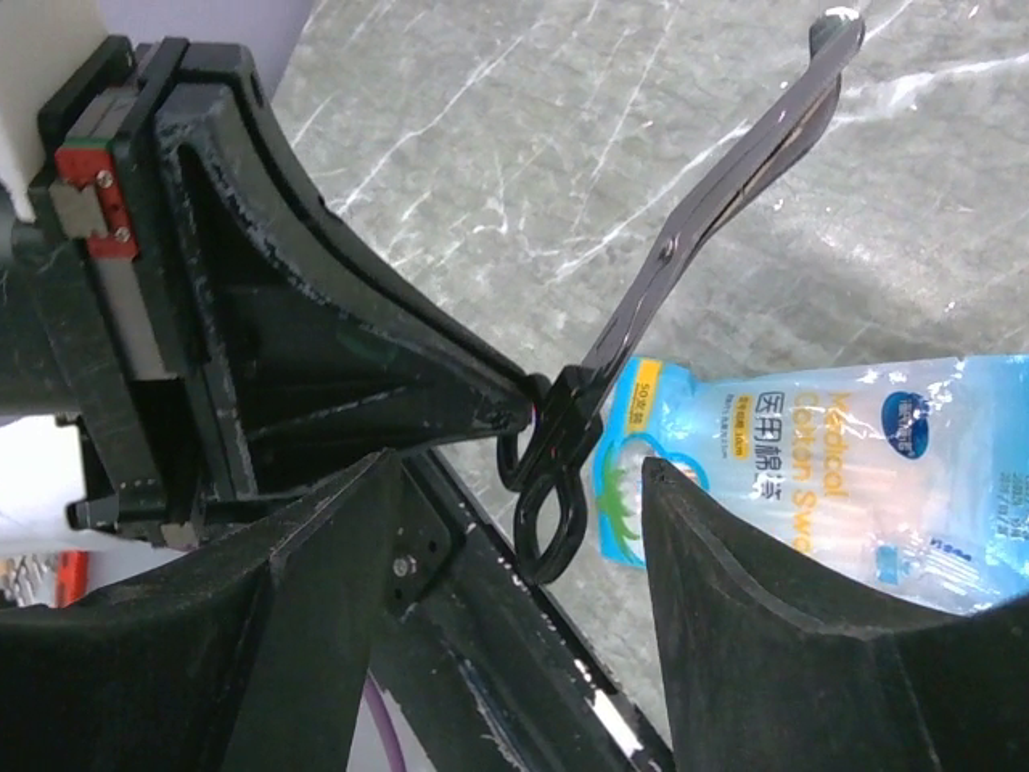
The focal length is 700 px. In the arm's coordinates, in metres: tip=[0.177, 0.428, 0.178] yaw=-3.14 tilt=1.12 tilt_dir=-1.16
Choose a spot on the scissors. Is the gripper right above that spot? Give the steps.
Scissors: pixel (542, 470)
Where the gripper would land: (775, 463)
Error right in the picture ≈ -0.017 m
Error up in the picture ≈ -0.001 m
Picture right, in the arm's axes = (cos(yaw), sin(yaw)) = (cos(-3.14), sin(-3.14)) = (-1.000, -0.002)
Picture up, in the arm's axes = (-sin(yaw), cos(yaw)) = (0.002, -1.000)
Move = error right × picture right + error up × picture up = -0.017 × (-1.000, -0.002) + (-0.001) × (0.002, -1.000) = (0.017, 0.001) m
Goal = tip + move = (0.177, 0.428) + (0.017, 0.001) = (0.194, 0.429) m
Distance to move = √(0.017² + 0.001²) = 0.017 m
Lined up (within 0.02 m)? 0.017 < 0.02, so yes
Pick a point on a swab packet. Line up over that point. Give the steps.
Swab packet: pixel (893, 465)
Where the gripper would land: (775, 463)
Error right in the picture ≈ 0.039 m
Error up in the picture ≈ -0.001 m
Picture right, in the arm's axes = (cos(yaw), sin(yaw)) = (cos(-3.14), sin(-3.14)) = (-1.000, -0.002)
Picture up, in the arm's axes = (-sin(yaw), cos(yaw)) = (0.002, -1.000)
Move = error right × picture right + error up × picture up = 0.039 × (-1.000, -0.002) + (-0.001) × (0.002, -1.000) = (-0.039, 0.001) m
Goal = tip + move = (0.177, 0.428) + (-0.039, 0.001) = (0.138, 0.429) m
Distance to move = √((-0.039)² + 0.001²) = 0.039 m
Lined up to begin with (within 0.02 m)? 0.039 ≥ 0.02, so no
